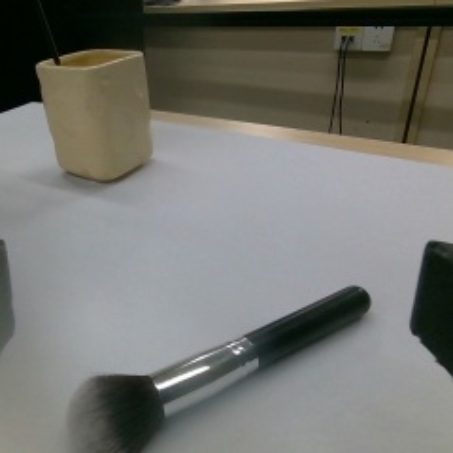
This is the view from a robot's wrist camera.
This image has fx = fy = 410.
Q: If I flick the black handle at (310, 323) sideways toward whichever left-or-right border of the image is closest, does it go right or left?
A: right
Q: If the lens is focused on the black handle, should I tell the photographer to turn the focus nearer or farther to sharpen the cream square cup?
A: farther
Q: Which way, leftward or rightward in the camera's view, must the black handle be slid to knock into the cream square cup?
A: leftward
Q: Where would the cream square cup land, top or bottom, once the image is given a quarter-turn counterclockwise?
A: bottom
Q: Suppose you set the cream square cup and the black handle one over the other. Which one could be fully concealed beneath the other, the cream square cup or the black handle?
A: the black handle
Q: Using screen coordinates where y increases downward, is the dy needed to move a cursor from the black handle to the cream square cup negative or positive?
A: negative
